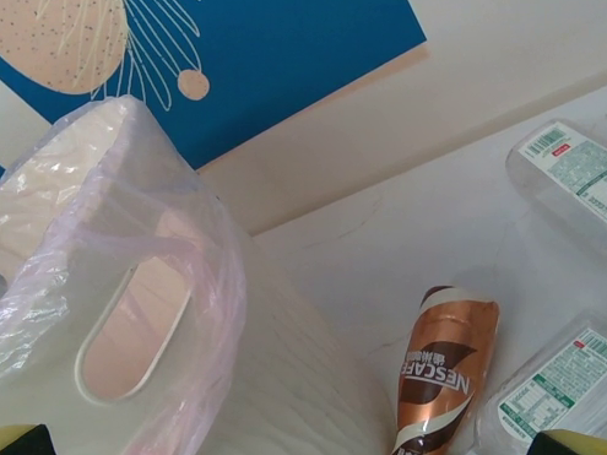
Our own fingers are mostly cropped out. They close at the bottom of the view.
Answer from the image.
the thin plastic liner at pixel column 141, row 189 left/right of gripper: left
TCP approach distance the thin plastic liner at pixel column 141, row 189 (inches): 5
